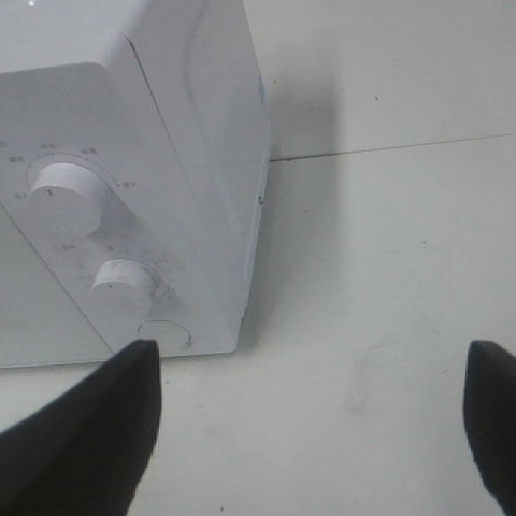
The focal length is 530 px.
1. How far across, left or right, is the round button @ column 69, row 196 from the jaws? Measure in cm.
I'd say 11.9 cm to the left.
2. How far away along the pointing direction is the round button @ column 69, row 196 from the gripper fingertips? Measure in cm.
Approx. 16.1 cm.
